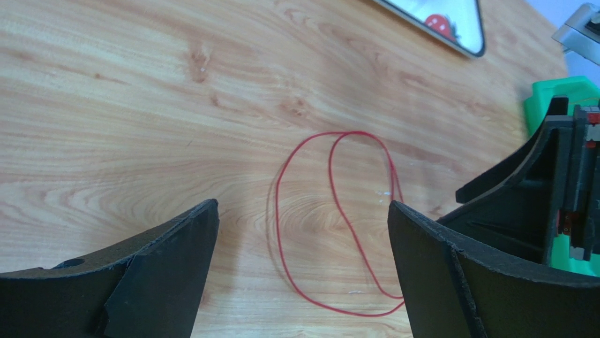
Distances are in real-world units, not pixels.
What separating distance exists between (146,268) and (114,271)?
0.043ft

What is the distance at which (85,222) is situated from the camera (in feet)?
0.580

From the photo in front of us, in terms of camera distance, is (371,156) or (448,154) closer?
(371,156)

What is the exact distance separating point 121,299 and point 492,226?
0.710 feet

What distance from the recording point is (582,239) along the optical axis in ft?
0.608

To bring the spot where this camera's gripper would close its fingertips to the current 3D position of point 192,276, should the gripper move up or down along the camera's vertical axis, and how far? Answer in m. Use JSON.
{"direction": "down", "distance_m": 0.021}

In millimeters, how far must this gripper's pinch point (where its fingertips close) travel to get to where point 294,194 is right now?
104

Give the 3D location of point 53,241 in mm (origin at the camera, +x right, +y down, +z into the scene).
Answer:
(-140, 39, 168)

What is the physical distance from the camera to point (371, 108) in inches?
12.80

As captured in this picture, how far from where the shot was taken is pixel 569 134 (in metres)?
0.157

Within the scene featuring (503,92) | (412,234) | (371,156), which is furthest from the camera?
(503,92)

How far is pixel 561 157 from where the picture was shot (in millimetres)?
161

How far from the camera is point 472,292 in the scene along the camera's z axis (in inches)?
2.94

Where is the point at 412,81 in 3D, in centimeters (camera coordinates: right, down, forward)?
(13.3, -11.1, 37.3)

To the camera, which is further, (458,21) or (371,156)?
(458,21)

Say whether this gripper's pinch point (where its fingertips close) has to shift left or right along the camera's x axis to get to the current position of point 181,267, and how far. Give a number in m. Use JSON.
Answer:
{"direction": "left", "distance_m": 0.042}

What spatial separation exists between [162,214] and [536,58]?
739 millimetres

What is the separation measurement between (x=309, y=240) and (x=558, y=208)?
0.540 ft

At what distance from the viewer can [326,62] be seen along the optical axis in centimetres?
30.7

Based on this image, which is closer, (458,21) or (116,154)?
(116,154)

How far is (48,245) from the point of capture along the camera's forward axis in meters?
0.166

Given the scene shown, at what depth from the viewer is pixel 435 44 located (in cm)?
42.2

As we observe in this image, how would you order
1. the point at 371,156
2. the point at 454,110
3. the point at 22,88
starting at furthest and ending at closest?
1. the point at 454,110
2. the point at 371,156
3. the point at 22,88

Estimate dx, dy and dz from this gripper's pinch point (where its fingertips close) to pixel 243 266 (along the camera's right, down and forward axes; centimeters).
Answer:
(-4.3, 4.9, 6.9)

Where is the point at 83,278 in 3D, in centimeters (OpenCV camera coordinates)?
(-4.3, 2.1, 5.9)

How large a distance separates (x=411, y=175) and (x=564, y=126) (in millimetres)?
178

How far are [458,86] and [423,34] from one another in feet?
0.287
